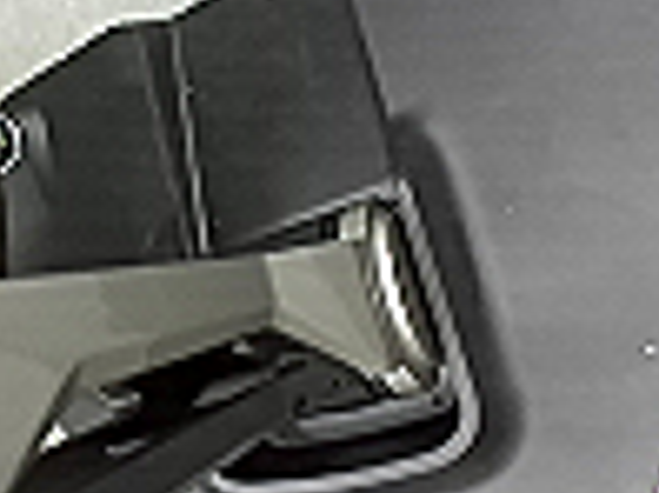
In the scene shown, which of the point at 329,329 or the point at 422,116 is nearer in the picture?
the point at 329,329

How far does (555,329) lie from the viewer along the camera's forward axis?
16.02 inches

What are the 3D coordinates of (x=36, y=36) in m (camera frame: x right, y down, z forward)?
(-0.418, -0.301, 0.874)

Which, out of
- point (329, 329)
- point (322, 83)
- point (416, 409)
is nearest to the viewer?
point (329, 329)

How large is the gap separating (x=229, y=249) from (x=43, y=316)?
0.328 m

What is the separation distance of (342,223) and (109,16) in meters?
0.626

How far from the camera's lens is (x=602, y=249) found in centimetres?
40.8

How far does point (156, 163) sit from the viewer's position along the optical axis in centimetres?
53.6

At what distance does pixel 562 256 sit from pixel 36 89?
486 millimetres

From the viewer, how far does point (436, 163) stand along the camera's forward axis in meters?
0.457

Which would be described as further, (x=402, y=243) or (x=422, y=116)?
(x=422, y=116)

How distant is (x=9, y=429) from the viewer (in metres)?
0.138

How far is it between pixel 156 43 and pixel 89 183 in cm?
14.0

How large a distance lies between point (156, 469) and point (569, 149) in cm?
35.8

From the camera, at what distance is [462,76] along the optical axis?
45.4 centimetres

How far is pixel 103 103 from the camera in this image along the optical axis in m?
0.555

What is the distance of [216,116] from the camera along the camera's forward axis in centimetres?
53.9

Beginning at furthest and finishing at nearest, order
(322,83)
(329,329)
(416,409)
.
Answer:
(322,83) > (416,409) > (329,329)

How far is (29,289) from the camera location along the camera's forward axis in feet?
0.501

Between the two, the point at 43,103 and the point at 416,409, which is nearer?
the point at 416,409

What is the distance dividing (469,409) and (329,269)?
0.415 feet

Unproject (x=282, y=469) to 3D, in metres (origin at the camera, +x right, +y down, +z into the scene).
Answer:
(-0.032, 0.155, 0.416)

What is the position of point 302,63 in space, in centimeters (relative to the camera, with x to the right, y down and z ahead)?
(-2.2, -15.2, 50.4)
